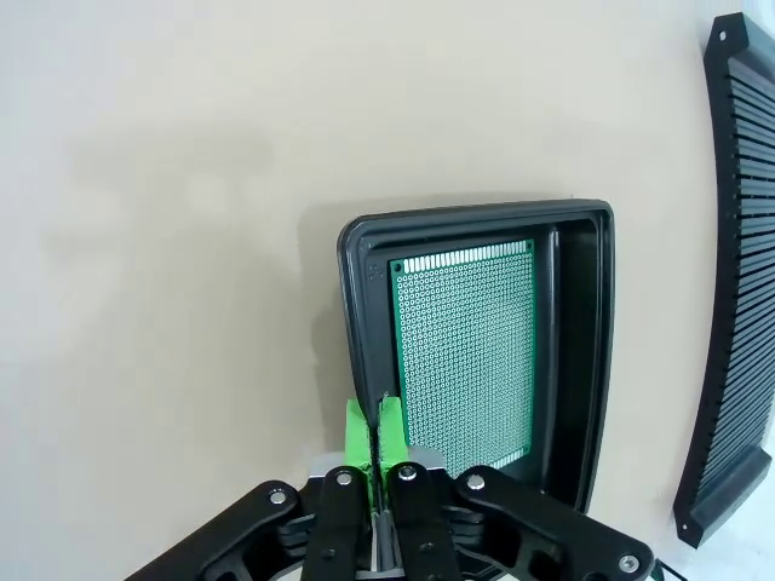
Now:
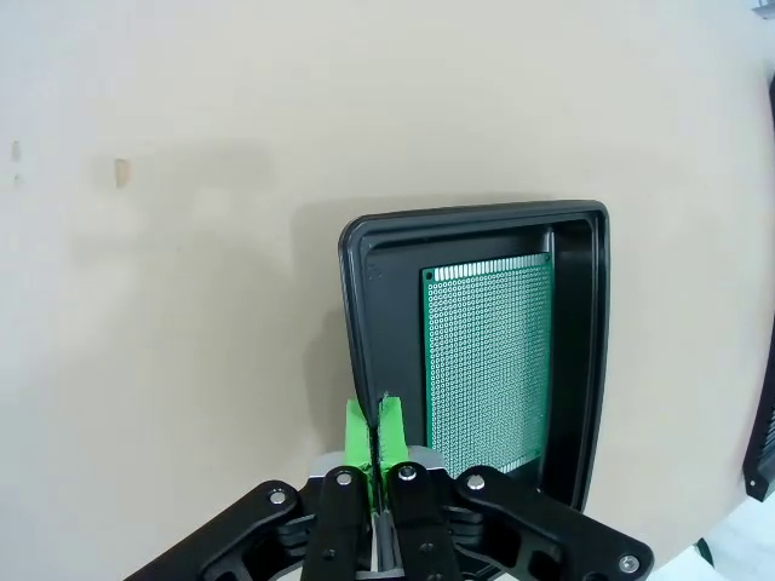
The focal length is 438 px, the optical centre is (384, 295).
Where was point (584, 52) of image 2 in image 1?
[345, 27]
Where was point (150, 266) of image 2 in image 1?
out of view
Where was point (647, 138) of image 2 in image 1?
[464, 135]
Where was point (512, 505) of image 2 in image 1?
on the gripper
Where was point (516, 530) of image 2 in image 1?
on the gripper
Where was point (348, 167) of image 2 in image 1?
[11, 252]
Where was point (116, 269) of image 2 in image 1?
out of view
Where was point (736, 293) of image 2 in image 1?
[644, 327]
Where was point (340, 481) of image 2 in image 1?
on the gripper
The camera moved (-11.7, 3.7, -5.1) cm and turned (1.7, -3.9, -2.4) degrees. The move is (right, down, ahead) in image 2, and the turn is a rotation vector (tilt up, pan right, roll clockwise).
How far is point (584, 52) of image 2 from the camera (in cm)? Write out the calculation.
Same point in image 1: (345, 27)
Lens distortion: too large to triangulate
Estimated depth: about 20.9 cm
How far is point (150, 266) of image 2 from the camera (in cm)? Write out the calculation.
Same point in image 1: out of view, so can't triangulate
Estimated depth: about 16.5 cm
